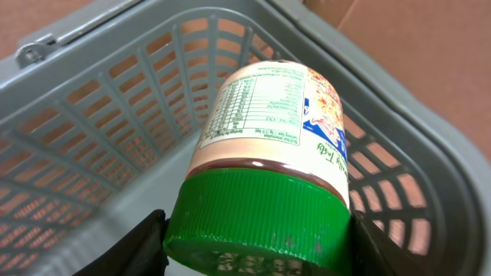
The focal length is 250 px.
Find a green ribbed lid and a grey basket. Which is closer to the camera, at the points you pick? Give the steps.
Green ribbed lid: pixel (253, 214), depth ~ 7.3 cm
Grey basket: pixel (103, 119), depth ~ 23.2 cm
Compare the depths: 7.3 < 23.2
Closer: green ribbed lid
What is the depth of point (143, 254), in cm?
7.2
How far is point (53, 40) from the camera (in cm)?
16.1
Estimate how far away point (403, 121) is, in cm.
17.0
